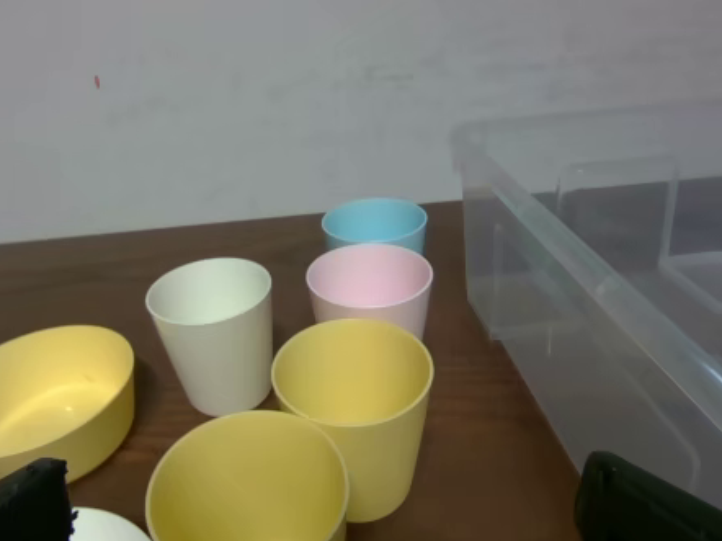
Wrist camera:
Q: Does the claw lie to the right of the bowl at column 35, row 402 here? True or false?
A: True.
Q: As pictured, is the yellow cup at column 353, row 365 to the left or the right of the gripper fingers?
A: Right.
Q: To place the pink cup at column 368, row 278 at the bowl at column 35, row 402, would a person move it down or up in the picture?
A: Down.
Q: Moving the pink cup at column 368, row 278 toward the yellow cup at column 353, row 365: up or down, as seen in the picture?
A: Down.
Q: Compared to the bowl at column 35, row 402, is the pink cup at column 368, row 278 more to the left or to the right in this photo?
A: Right.
